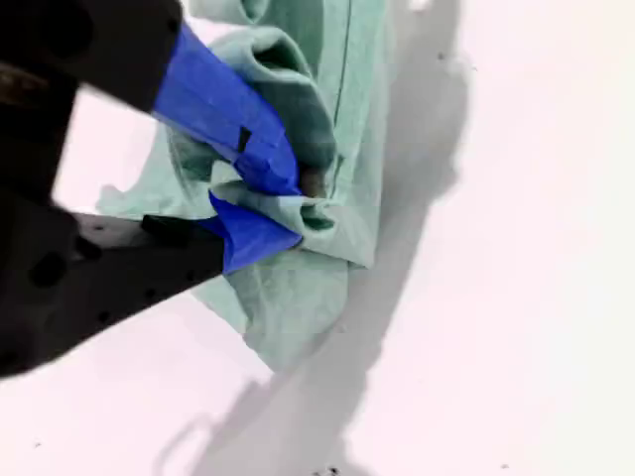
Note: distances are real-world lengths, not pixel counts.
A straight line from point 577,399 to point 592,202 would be 8 centimetres long.
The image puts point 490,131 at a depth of 19 centimetres.
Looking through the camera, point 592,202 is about 17 centimetres away.
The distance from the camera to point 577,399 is 15 centimetres.
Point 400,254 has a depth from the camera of 19 centimetres.
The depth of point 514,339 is 16 centimetres.
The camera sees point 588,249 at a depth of 16 centimetres.
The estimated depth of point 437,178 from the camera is 20 centimetres.
